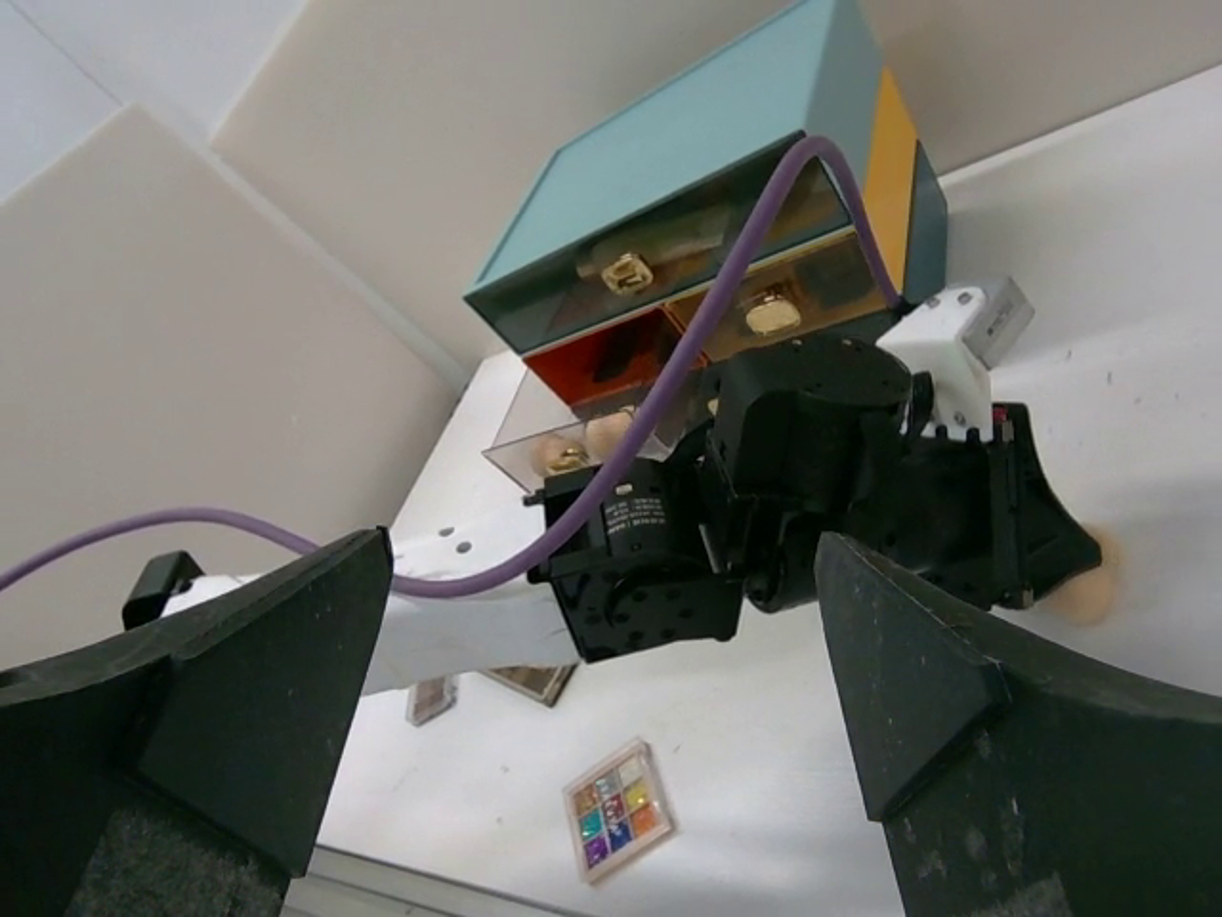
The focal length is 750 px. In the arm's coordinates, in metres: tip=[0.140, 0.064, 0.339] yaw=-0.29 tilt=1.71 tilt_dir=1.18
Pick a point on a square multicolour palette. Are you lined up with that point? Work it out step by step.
Square multicolour palette: at (617, 803)
Spot straight below the gripper: below the image
Gap right in the image ≈ -0.237 m
Gap up in the image ≈ 0.131 m
Image right, in the arm's axes = (cos(yaw), sin(yaw)) = (cos(-0.29), sin(-0.29)) = (0.958, -0.286)
Image up, in the arm's axes = (-sin(yaw), cos(yaw)) = (0.286, 0.958)
Move = gap right * image right + gap up * image up = -0.237 * (0.958, -0.286) + 0.131 * (0.286, 0.958) = (-0.190, 0.193) m
New position = tip + move = (0.140, 0.064) + (-0.190, 0.193) = (-0.050, 0.257) m
Length of the move = sqrt((-0.190)^2 + 0.193^2) = 0.271 m
Lined up (within 0.02 m)? 0.271 >= 0.02, so no
